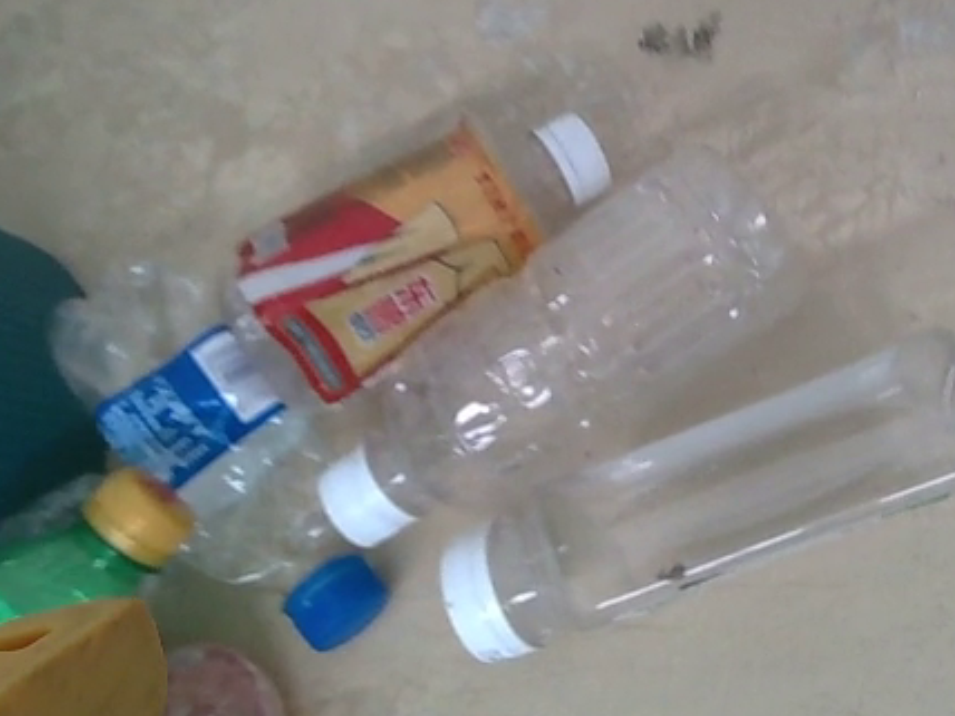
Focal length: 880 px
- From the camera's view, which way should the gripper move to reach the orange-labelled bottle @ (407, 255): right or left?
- left
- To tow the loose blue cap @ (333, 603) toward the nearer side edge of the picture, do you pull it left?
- yes
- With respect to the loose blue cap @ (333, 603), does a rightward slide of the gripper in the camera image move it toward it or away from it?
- away from it
